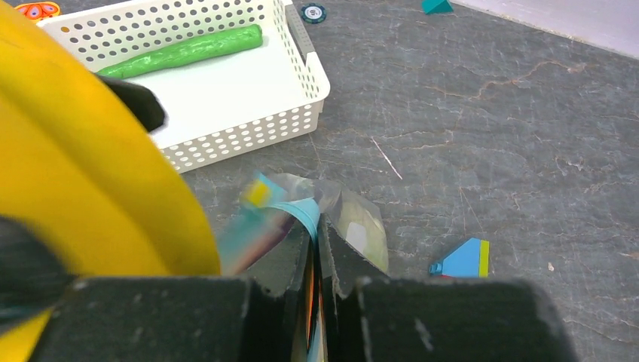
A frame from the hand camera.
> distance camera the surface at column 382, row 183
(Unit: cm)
40.7 cm.
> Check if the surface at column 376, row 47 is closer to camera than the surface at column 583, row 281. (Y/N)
N.
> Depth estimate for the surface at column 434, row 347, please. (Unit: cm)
3.0 cm.
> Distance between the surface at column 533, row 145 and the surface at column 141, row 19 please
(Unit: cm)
53.7 cm.
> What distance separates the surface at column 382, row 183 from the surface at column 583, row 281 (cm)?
25.7 cm.
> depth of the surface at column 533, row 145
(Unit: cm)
43.7 cm.
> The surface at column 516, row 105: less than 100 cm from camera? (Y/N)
Y.
